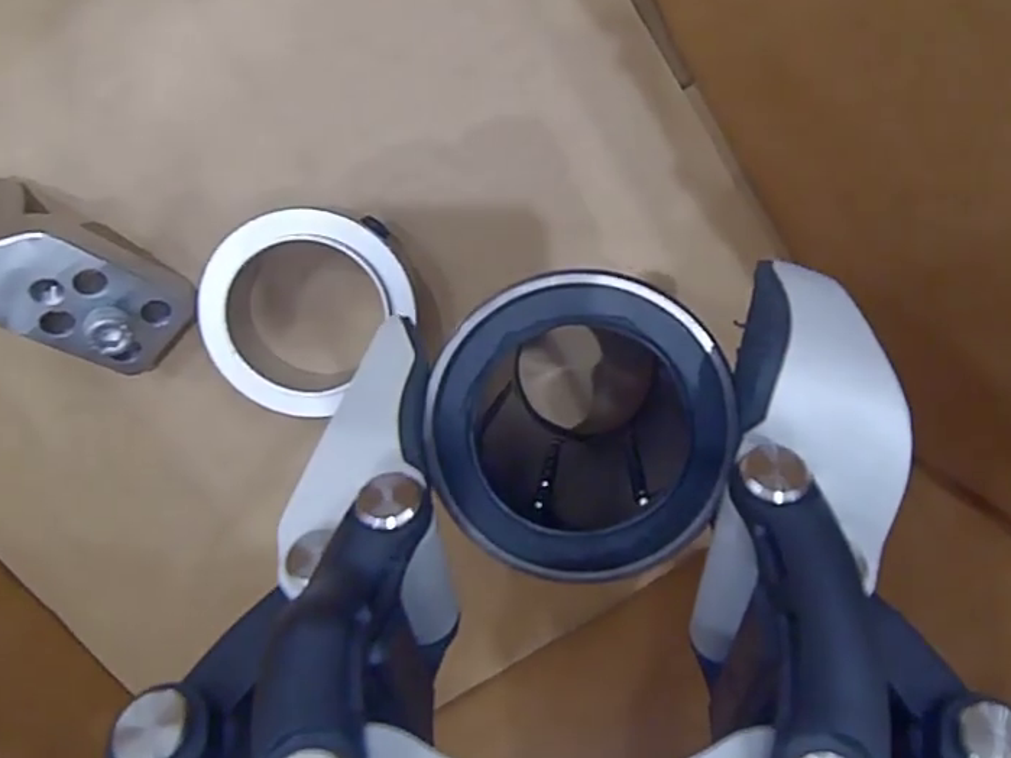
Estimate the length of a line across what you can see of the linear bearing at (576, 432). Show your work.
Real size ≈ 4.9 cm
Edges: (532, 573), (625, 276)
Apparent size = √((625 − 532)² + (573 − 276)²) = 311 px
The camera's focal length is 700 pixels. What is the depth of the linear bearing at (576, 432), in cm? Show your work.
Distance from the camera = focal length × real size ÷ apparent size = 700 × 4.9 ÷ 311 = 11.0 cm
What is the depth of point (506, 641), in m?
0.20
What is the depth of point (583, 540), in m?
0.11
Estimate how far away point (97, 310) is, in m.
0.15
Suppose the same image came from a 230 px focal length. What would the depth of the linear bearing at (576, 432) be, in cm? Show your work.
Distance from the camera = focal length × real size ÷ apparent size = 230 × 4.9 ÷ 311 = 3.6 cm
